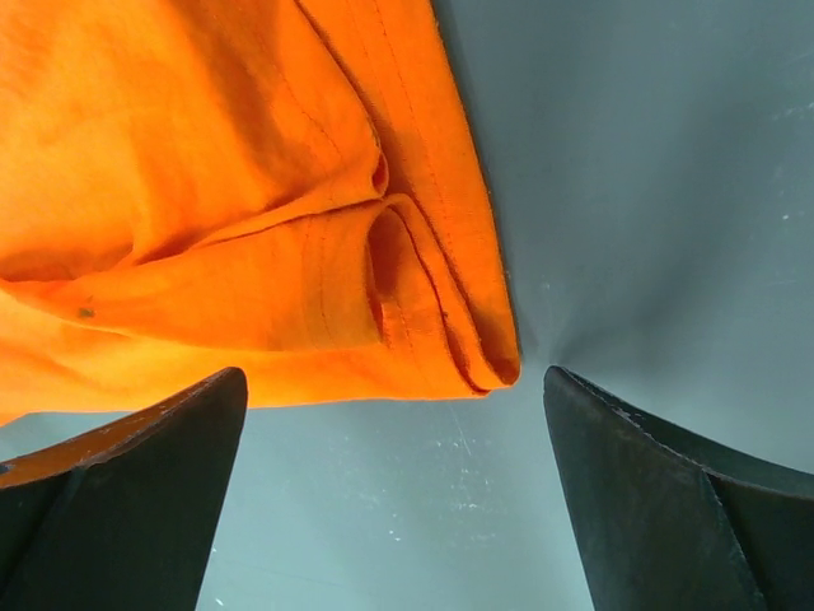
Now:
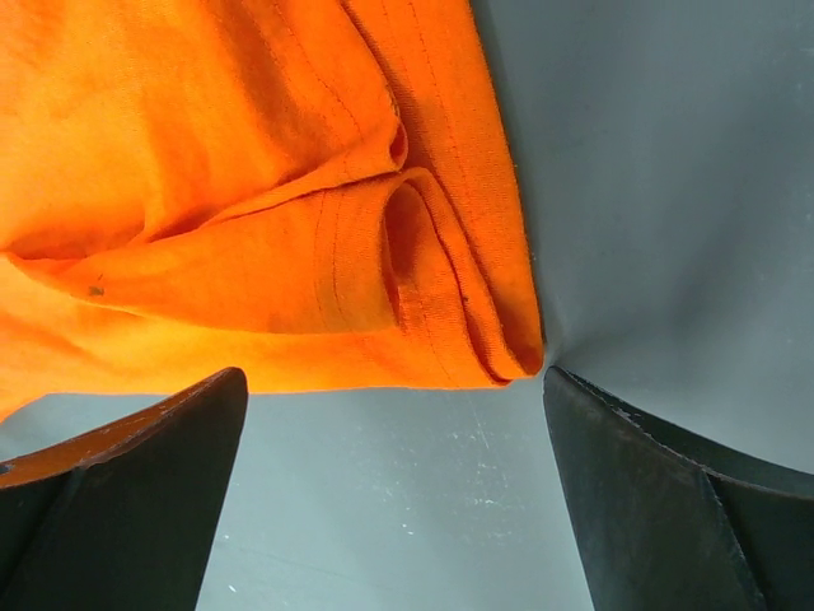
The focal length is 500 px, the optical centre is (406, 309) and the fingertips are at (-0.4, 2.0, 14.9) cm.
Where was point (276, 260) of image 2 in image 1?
[264, 281]
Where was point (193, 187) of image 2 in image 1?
[182, 212]
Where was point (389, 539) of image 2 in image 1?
[377, 546]
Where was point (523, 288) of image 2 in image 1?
[499, 303]
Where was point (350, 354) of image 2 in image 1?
[336, 369]
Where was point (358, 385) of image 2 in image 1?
[344, 397]
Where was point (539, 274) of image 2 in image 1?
[514, 290]
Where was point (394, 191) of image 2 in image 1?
[377, 216]
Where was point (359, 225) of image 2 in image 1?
[344, 249]
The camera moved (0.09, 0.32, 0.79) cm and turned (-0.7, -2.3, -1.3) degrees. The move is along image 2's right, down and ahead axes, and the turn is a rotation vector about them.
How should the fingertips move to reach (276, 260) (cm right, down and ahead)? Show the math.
Same point in image 1: (264, 281)
Lens distortion: small, but the parallax is too slight for a reliable depth
Depth by eye ≈ 14.4 cm
Right of the camera = (x - centre x) * depth / focal length = (276 - 406) * 14.4 / 500 = -3.7 cm
Down from the camera = (y - centre y) * depth / focal length = (260 - 309) * 14.4 / 500 = -1.4 cm
Offset = (right, down, depth) - fingertips = (-3.7, -1.4, 14.4) - (-0.4, 2.0, 14.9) = (-3.3, -3.4, -0.5) cm
Between the fingers? no
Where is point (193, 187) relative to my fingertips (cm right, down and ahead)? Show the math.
Same point in image 1: (182, 212)
Lens distortion: small
Corrected for the turn = (182, 212) rotated by (0.7, 2.3, 1.3) degrees = (207, 203)
Disparity in y = 203 - 187 = 16 px
Pixels from centre = 203 - 309 = -106 px
Depth = (focal length * move down - pixels from centre * move ahead) / disparity = (500 * 0.32 - (-106) * 0.79) / 16 = (160 - (-83.74)) / 16 = 243.74 / 16 = 15.2 cm
Right of the camera = (x - centre x) * depth / focal length = (193 - 406) * 15.2 / 500 = -6.5 cm
Down from the camera = (y - centre y) * depth / focal length = (187 - 309) * 15.2 / 500 = -3.7 cm
Offset = (right, down, depth) - fingertips = (-6.5, -3.7, 15.2) - (-0.4, 2.0, 14.9) = (-6.1, -5.7, 0.3) cm
Between the fingers? no
